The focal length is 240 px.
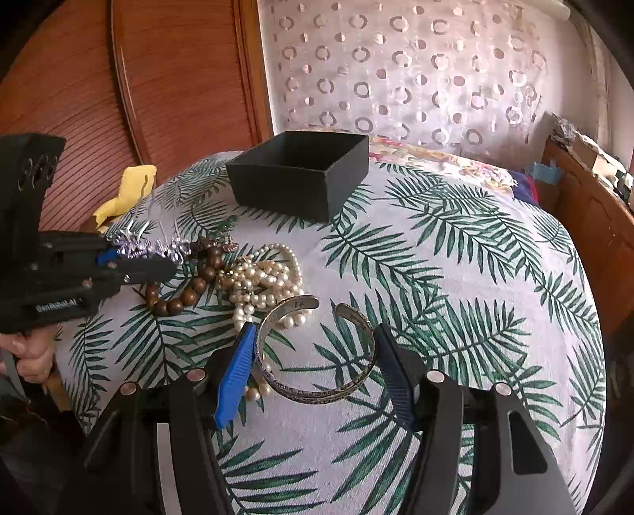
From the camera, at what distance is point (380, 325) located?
0.363ft

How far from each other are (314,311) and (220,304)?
0.249ft

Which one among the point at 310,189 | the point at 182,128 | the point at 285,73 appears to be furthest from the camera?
the point at 285,73

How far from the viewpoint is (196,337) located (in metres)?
0.16

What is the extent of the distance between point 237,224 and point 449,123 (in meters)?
2.00

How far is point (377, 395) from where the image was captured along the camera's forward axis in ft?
0.41

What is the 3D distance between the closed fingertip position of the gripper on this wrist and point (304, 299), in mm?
21

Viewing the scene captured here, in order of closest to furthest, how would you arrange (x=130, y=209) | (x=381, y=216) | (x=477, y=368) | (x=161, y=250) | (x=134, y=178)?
(x=477, y=368) → (x=161, y=250) → (x=381, y=216) → (x=130, y=209) → (x=134, y=178)

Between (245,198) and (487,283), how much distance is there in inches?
10.43

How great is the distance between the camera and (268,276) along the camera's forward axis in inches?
6.96

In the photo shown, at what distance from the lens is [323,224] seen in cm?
24.0

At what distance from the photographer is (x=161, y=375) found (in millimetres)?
139

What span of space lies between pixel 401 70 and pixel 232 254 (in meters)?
2.01

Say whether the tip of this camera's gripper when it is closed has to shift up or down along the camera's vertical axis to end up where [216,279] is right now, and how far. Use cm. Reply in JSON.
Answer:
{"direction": "up", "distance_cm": 2.6}

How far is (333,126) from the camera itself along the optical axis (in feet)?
6.33

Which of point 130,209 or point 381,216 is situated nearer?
point 381,216

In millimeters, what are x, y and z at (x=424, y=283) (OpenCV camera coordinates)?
(85, 12, 177)

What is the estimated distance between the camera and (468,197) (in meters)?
0.26

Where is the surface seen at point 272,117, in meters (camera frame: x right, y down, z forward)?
(-0.432, -1.480, 2.061)

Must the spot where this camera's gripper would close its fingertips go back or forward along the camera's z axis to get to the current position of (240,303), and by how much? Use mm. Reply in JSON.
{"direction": "forward", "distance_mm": 42}

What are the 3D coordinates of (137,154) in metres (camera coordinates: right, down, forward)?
(-0.683, -0.435, 0.675)

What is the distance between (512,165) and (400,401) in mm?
2260

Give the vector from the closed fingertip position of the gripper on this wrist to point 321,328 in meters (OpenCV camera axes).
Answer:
(0.003, 0.004, 0.032)

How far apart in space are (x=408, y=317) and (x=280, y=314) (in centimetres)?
8.8

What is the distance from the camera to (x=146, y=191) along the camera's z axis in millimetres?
559

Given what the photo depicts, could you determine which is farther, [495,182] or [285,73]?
[285,73]

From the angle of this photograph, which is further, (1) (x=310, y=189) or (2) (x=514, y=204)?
(2) (x=514, y=204)
